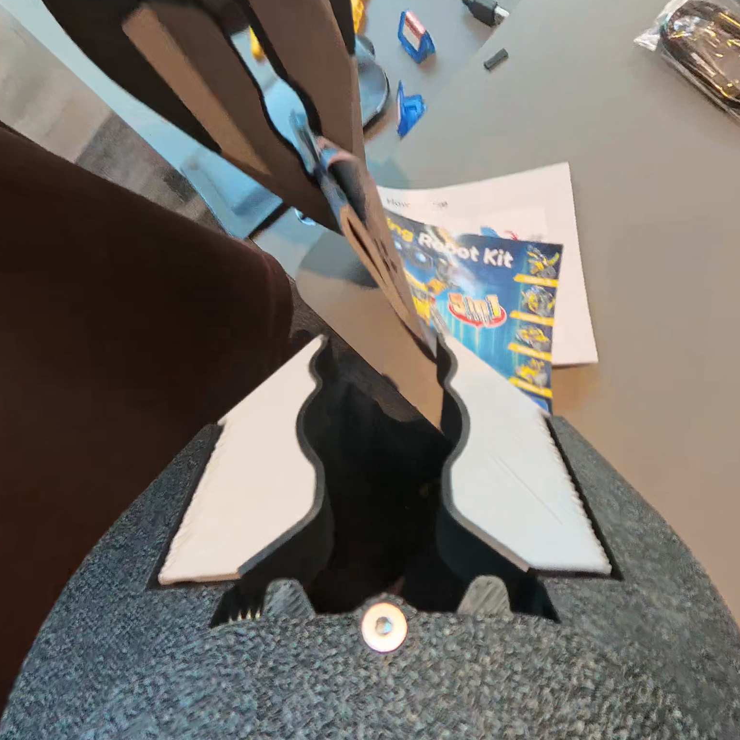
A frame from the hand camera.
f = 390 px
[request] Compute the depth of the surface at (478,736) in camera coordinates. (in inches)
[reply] 1.6 in
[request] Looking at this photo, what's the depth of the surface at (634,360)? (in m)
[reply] 0.220 m
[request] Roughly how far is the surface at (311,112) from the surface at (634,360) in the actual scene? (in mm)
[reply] 212 mm
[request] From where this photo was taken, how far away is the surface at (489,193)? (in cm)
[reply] 25.4 cm
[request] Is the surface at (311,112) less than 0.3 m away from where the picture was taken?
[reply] yes
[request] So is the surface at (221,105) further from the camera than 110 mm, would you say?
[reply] yes
